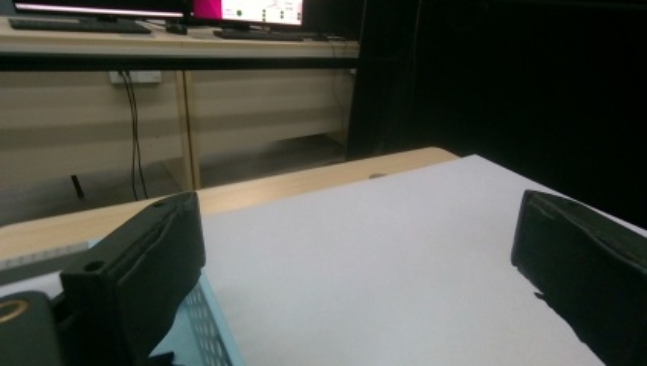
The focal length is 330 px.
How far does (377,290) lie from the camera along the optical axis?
1.124ft

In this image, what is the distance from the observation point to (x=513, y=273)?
15.32 inches

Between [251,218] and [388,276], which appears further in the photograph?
[251,218]

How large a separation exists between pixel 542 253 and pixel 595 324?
1.8cm

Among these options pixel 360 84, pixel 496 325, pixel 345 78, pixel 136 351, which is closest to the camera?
pixel 136 351

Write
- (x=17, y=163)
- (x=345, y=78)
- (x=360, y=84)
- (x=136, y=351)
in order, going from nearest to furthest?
(x=136, y=351) < (x=17, y=163) < (x=360, y=84) < (x=345, y=78)

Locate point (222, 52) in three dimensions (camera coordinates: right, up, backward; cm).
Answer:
(-32.8, 42.2, -106.4)

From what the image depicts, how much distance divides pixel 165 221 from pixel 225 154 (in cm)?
214.6

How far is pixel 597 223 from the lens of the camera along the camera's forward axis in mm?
71

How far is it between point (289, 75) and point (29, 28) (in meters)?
0.962

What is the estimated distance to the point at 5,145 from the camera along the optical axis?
1.092 m

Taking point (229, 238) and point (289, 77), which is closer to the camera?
point (229, 238)

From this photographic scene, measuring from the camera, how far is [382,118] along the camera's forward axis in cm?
166.0

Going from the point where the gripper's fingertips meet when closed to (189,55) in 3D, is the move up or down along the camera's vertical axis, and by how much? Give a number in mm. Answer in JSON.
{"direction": "up", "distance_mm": 386}

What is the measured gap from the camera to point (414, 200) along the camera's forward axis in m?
0.513

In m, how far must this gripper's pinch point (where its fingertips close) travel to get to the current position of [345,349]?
0.213

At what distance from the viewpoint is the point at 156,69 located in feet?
3.050

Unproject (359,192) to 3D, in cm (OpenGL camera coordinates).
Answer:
(5.5, -1.5, -51.3)

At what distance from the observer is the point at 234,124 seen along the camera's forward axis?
5.150ft

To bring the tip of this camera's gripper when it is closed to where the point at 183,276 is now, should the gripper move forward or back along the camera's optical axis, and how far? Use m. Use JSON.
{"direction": "back", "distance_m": 0.034}

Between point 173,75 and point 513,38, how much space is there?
3.986 ft

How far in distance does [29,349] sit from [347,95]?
1.953 m

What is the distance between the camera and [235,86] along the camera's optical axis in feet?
4.885

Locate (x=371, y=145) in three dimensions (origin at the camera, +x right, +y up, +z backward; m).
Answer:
(0.253, 0.200, -1.755)

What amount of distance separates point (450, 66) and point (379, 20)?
14.34 inches

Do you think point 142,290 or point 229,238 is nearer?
point 142,290

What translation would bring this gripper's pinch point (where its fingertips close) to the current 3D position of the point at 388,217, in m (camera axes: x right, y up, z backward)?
(0.081, -0.040, -0.350)
